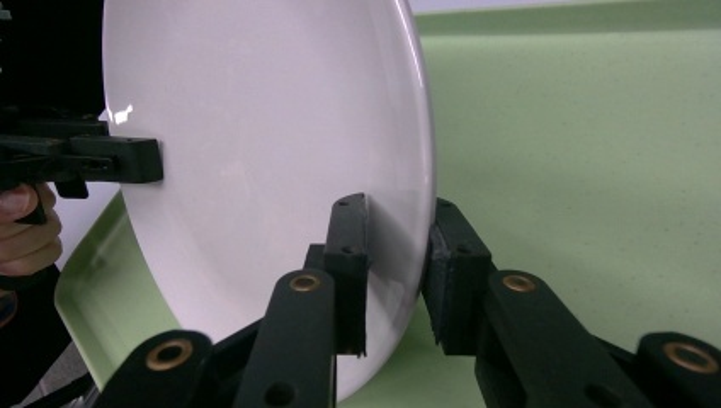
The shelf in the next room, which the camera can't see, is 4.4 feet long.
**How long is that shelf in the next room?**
The shelf is 4.4 feet long.

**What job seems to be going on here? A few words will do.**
Handling a plate with two grippers

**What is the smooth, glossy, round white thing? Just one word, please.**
Plate

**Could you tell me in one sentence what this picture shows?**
Black gripper jaws hold the edge of a shiny white plate above a light green tray, while another black gripper touches the plate on the left near a person's hand.

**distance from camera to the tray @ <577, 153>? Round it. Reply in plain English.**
It's roughly 14 centimeters from the lens.

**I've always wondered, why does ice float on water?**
Ice floats because it is less dense than liquid water.

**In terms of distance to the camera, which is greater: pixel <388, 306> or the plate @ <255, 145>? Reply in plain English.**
It's the plate @ <255, 145>.

